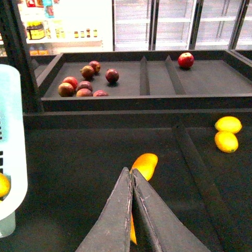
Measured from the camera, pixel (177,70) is 136.3 cm away.
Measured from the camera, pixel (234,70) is 138.4 cm away.
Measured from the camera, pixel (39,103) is 86.3 cm away.
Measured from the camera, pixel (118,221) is 6.6 cm away.
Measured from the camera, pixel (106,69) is 141.1 cm away.
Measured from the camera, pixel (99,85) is 117.1 cm away.
